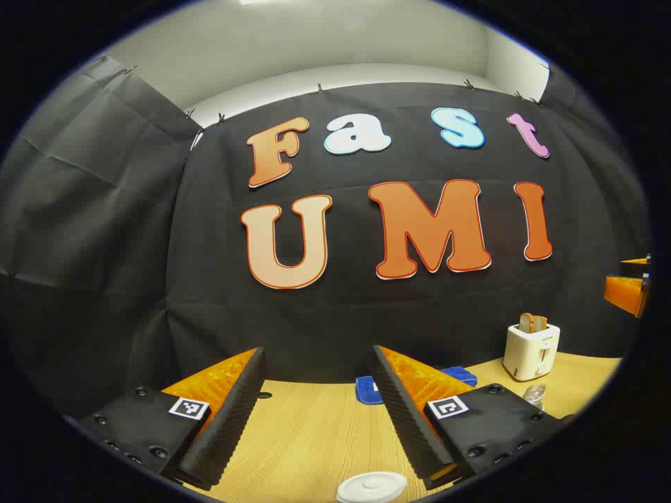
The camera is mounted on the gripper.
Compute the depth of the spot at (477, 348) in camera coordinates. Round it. Roughly 22 inches
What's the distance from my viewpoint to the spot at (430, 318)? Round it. Roughly 24 inches
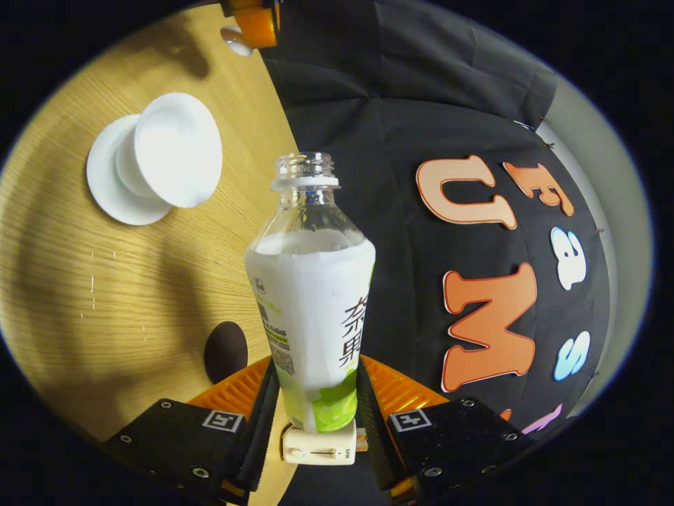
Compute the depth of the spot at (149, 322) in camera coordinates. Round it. Roughly 4 inches
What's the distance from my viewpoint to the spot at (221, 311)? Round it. Roughly 8 inches
